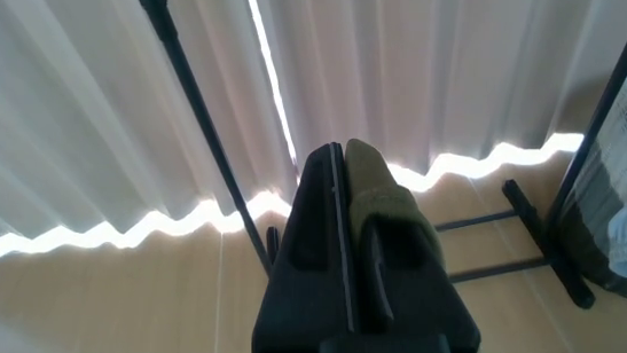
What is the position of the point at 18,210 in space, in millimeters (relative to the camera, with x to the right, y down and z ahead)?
(-903, 104, 1130)

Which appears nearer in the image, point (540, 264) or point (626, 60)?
point (626, 60)

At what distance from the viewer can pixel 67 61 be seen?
79.5 cm

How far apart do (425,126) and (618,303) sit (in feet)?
2.048

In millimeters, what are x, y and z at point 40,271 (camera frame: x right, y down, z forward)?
(-892, 310, 1207)

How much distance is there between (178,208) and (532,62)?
1.056 meters

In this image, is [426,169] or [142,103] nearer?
[142,103]

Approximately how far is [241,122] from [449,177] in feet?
2.192

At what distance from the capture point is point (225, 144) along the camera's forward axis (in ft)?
3.241

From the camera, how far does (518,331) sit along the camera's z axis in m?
0.875

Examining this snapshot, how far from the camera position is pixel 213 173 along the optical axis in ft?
3.434

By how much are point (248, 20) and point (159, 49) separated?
0.201 meters

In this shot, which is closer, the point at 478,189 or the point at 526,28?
the point at 526,28

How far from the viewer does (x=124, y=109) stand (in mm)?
891

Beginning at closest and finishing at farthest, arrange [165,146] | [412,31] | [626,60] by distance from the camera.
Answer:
[626,60] → [412,31] → [165,146]

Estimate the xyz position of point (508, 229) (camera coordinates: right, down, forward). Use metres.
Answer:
(0.552, 0.151, 1.050)

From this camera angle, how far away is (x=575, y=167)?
2.767 ft

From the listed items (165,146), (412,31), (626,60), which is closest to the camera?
(626,60)

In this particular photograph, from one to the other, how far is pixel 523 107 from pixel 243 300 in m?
0.920

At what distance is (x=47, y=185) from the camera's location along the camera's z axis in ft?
3.471

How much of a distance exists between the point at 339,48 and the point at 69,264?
1098mm

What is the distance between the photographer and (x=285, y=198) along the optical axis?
1169 mm

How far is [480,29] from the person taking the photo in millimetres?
821
